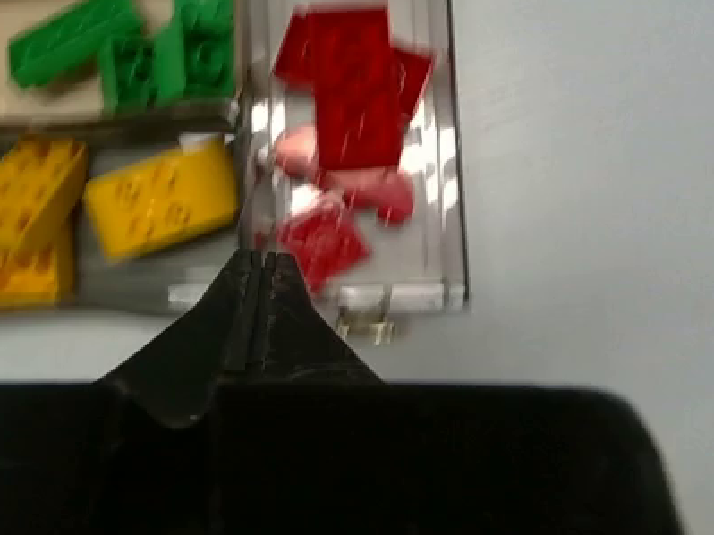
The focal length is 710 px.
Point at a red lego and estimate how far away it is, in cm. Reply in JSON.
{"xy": [323, 237], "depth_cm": 29.3}
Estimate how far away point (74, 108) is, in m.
0.33
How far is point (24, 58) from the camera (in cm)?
32.0
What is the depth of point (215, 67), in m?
0.29
